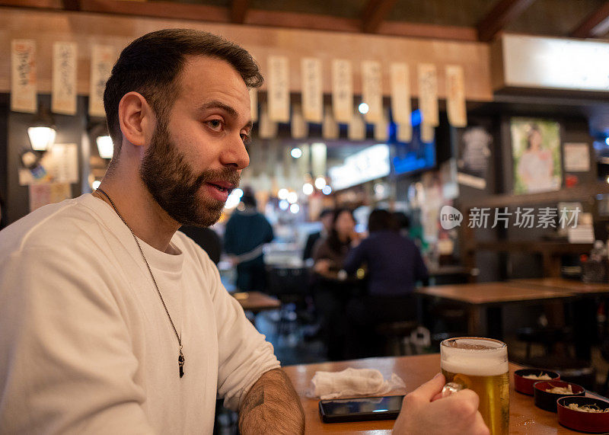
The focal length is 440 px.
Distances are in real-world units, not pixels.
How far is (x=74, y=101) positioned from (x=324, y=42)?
2.30 m

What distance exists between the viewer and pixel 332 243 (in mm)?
5141

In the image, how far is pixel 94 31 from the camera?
12.5 feet

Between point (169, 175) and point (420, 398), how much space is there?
703 millimetres

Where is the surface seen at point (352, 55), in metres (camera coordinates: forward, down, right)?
(4.35, -1.58, 0.47)

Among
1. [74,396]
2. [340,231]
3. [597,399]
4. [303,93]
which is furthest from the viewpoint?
[340,231]

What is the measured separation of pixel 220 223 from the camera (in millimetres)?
11703

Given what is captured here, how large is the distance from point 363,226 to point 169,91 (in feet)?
26.1

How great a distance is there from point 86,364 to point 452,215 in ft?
2.69

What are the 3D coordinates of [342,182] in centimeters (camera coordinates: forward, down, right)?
(996, -79, 85)

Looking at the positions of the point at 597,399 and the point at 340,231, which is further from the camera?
the point at 340,231

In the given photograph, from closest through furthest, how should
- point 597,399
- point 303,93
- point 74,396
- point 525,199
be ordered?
1. point 74,396
2. point 597,399
3. point 525,199
4. point 303,93

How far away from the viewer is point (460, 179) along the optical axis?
547 centimetres

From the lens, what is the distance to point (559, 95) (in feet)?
14.6

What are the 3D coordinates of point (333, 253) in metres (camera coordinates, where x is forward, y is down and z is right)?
(5.12, 0.41, 0.33)

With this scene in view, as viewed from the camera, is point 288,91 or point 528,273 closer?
point 288,91

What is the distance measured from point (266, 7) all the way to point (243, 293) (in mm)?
2805

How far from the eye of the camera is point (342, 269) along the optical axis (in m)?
4.54

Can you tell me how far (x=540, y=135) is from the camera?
5488mm

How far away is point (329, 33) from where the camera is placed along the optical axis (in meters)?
4.32

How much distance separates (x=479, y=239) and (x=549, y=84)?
1811 mm

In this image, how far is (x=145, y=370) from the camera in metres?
0.91

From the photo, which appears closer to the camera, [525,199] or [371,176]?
[525,199]
